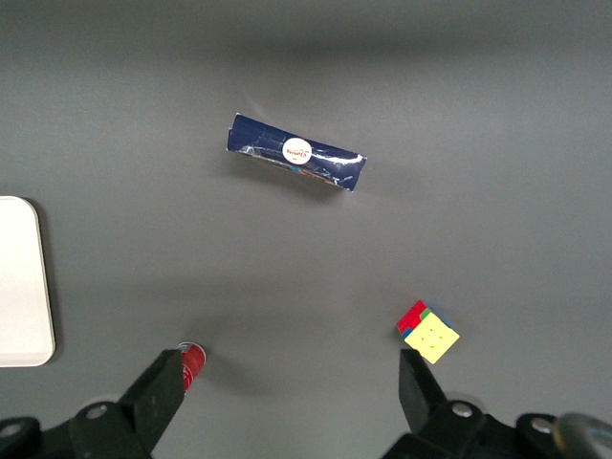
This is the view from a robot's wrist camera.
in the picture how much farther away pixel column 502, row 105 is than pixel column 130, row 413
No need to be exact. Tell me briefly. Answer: Approximately 42 cm.
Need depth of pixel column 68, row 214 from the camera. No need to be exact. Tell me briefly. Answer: Close to 55 cm.
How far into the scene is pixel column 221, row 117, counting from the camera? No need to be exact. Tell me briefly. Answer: Looks like 53 cm.
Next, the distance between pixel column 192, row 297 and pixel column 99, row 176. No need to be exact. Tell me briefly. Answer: Approximately 23 cm.
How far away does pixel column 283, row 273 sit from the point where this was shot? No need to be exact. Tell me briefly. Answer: Somewhere near 56 cm.
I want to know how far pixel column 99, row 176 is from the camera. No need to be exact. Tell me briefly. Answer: That's 54 cm.
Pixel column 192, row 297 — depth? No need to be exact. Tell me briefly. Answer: Approximately 57 cm.
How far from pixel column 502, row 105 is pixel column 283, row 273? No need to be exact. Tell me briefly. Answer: I get 40 cm.
